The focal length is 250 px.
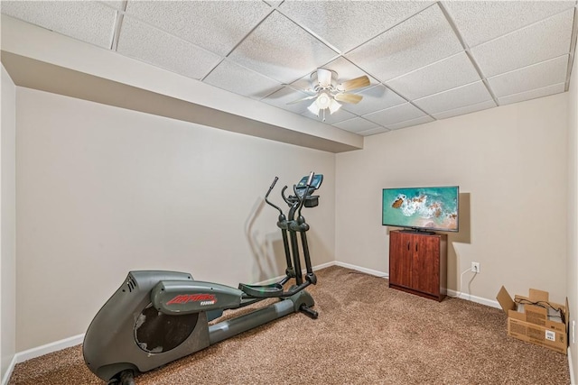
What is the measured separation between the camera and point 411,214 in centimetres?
333

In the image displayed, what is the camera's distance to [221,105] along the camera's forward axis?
2516mm

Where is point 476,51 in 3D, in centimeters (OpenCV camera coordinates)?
(140, -105, 184)

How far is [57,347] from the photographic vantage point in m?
2.05

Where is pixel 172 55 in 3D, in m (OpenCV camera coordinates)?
(-0.92, -1.08, 1.94)

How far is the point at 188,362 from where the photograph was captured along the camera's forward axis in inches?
74.4

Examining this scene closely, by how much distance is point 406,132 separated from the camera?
371 centimetres

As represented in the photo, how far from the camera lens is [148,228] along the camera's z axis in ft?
8.30

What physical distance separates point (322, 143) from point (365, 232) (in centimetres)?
165

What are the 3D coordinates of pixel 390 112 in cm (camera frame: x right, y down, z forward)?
(128, -101, 310)

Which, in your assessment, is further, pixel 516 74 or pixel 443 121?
pixel 443 121

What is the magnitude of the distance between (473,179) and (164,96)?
3575 mm

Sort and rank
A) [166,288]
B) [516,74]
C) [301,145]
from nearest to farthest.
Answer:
[166,288], [516,74], [301,145]

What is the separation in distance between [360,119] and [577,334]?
276 cm

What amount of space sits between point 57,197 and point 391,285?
3832 mm

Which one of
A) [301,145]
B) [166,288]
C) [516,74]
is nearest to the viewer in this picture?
[166,288]

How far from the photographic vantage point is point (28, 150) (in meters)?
1.95

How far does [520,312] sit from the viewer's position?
234 cm

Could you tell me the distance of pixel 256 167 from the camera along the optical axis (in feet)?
11.2

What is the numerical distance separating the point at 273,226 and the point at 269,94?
181cm

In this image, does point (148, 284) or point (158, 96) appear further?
point (158, 96)

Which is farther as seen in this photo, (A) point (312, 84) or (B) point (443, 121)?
(B) point (443, 121)

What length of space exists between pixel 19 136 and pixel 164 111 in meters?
1.09
